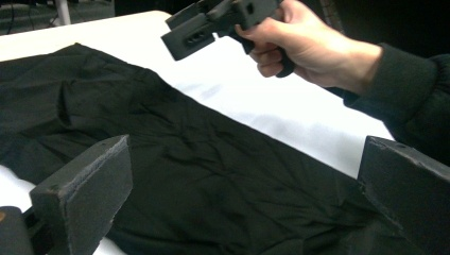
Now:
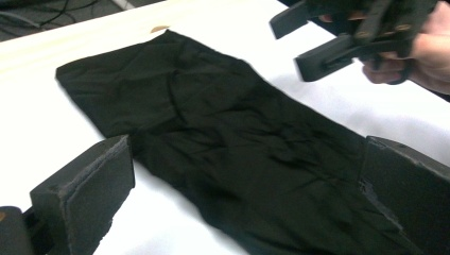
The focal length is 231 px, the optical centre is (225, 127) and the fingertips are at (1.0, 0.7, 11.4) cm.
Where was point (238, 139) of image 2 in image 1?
[132, 141]
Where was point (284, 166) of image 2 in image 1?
[180, 164]
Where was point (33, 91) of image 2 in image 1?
out of view
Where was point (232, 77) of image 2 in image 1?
[135, 83]
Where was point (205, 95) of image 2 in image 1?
[101, 100]
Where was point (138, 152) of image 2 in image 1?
[5, 154]
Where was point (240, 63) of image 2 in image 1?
[145, 71]
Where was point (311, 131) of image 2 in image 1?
[215, 131]
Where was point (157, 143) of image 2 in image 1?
[31, 145]
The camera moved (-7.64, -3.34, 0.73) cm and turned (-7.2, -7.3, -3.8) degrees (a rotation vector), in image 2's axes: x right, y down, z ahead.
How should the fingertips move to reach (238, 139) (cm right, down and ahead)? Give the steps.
Same point in image 1: (132, 141)
Lens distortion: small
Corrected for the turn = (132, 141) rotated by (7.2, 7.3, 3.8) degrees = (165, 107)
Shift in x = 165 − 238 = -73 px
Pixels from centre = 165 − 225 = -60 px
Depth = (focal length × move right − pixels from centre × move ahead) ÷ shift = (231 × (-7.64) − (-60) × 0.73) ÷ (-73) = (-1764.84 − (-43.8)) ÷ (-73) = -1721.04 ÷ (-73) = 23.6 cm
Right of the camera = (x − centre x) × depth ÷ focal length = (238 − 225) × 23.6 ÷ 231 = 1.3 cm
Down from the camera = (y − centre y) × depth ÷ focal length = (139 − 127) × 23.6 ÷ 231 = 1.2 cm
From the fingertips = (right, down, depth) − fingertips = (1.3, 1.2, 23.6) − (1.0, 0.7, 11.4) = (0.3, 0.5, 12.2) cm
Between the fingers? no
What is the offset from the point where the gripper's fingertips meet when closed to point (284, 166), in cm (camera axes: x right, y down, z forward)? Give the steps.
Same point in image 1: (180, 164)
Lens distortion: small
Corrected for the turn = (180, 164) rotated by (7.2, 7.3, 3.8) degrees = (209, 132)
Shift in x = 209 − 284 = -75 px
Pixels from centre = 209 − 225 = -16 px
Depth = (focal length × move right − pixels from centre × move ahead) ÷ shift = (231 × (-7.64) − (-16) × 0.73) ÷ (-75) = (-1764.84 − (-11.68)) ÷ (-75) = -1753.16 ÷ (-75) = 23.4 cm
Right of the camera = (x − centre x) × depth ÷ focal length = (284 − 225) × 23.4 ÷ 231 = 6.0 cm
Down from the camera = (y − centre y) × depth ÷ focal length = (166 − 127) × 23.4 ÷ 231 = 4.0 cm
From the fingertips = (right, down, depth) − fingertips = (6.0, 4.0, 23.4) − (1.0, 0.7, 11.4) = (5.0, 3.3, 12.0) cm
Between the fingers? no
